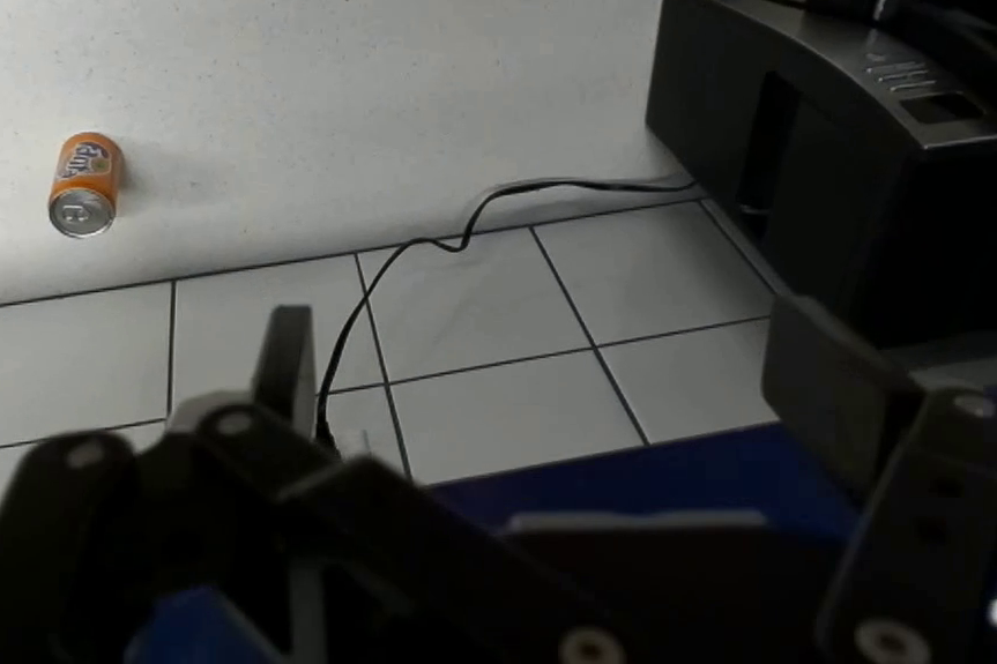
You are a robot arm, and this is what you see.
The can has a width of 5.3 cm.
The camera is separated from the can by 75.2 cm.
